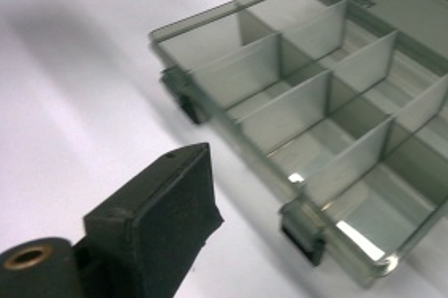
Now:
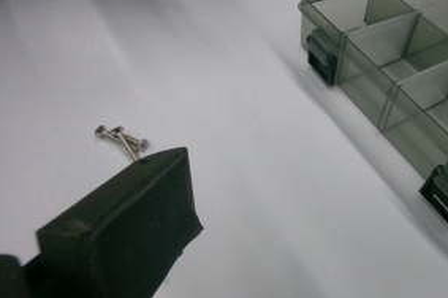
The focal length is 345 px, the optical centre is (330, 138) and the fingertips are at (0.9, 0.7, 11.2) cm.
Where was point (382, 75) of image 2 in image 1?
[224, 113]
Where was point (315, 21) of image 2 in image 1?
[165, 61]
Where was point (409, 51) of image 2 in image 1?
[285, 72]
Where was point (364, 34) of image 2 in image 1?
[216, 67]
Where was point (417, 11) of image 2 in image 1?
[277, 32]
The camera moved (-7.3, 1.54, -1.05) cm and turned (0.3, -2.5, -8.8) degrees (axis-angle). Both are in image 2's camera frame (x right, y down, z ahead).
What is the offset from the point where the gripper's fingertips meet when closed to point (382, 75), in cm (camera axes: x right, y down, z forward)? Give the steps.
In image 1: (224, 113)
Lens distortion: small
Without the rotation = (224, 113) rotated by (-0.3, 2.5, 8.8) degrees = (245, 101)
Parallax in x = 245 − 382 = -137 px
Pixels from centre = 245 − 330 = -85 px
Depth = (focal length × move right − pixels from centre × move ahead) / parallax = (345 × (-7.3) − (-85) × (-1.05)) / (-137) = (-2518.5 − 89.25) / (-137) = -2607.75 / (-137) = 19.0 cm
Right of the camera = (x − centre x) × depth / focal length = (382 − 330) × 19.0 / 345 = 2.9 cm
Down from the camera = (y − centre y) × depth / focal length = (75 − 138) × 19.0 / 345 = -3.5 cm
Offset = (right, down, depth) − fingertips = (2.9, -3.5, 19.0) − (0.9, 0.7, 11.2) = (2.0, -4.2, 7.8) cm
Would the fingertips close on that exact spot? no
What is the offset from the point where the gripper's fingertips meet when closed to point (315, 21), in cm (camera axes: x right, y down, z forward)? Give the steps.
In image 1: (165, 61)
Lens distortion: small
Without the rotation = (165, 61) rotated by (-0.3, 2.5, 8.8) degrees = (196, 42)
Parallax in x = 196 − 315 = -119 px
Pixels from centre = 196 − 330 = -134 px
Depth = (focal length × move right − pixels from centre × move ahead) / parallax = (345 × (-7.3) − (-134) × (-1.05)) / (-119) = (-2518.5 − 140.7) / (-119) = -2659.2 / (-119) = 22.3 cm
Right of the camera = (x − centre x) × depth / focal length = (315 − 330) × 22.3 / 345 = -1.0 cm
Down from the camera = (y − centre y) × depth / focal length = (21 − 138) × 22.3 / 345 = -7.6 cm
Offset = (right, down, depth) − fingertips = (-1.0, -7.6, 22.3) − (0.9, 0.7, 11.2) = (-1.9, -8.3, 11.1) cm
Would the fingertips close on that exact spot? no
